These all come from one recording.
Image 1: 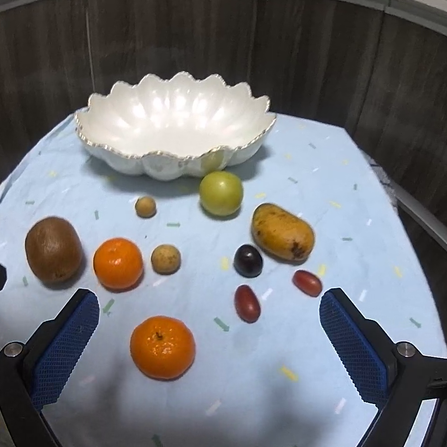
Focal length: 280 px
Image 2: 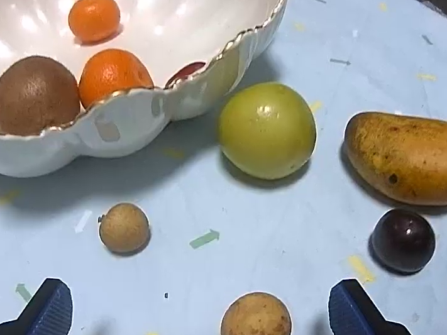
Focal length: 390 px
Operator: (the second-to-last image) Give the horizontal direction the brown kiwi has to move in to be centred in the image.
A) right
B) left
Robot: A) right
